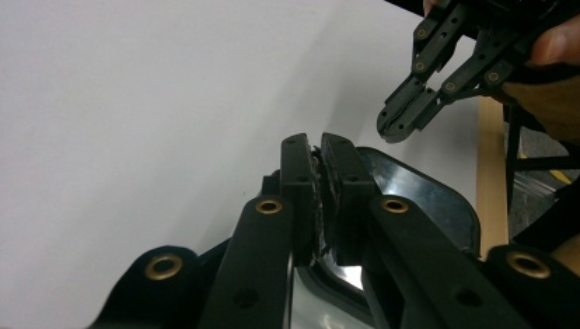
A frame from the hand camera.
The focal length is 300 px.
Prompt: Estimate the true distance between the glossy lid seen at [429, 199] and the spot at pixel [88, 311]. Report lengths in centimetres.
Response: I get 18.7 centimetres.

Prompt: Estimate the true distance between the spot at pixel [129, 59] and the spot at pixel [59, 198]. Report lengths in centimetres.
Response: I get 13.5 centimetres.

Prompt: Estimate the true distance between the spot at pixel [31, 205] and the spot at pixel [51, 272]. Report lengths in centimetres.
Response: I get 4.6 centimetres.

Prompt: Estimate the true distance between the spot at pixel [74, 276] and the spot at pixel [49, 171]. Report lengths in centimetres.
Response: I get 7.4 centimetres.

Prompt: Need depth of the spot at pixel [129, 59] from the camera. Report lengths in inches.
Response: Roughly 10.4 inches.

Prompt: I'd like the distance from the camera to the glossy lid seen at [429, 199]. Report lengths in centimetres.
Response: The glossy lid seen at [429, 199] sits about 14.8 centimetres away.

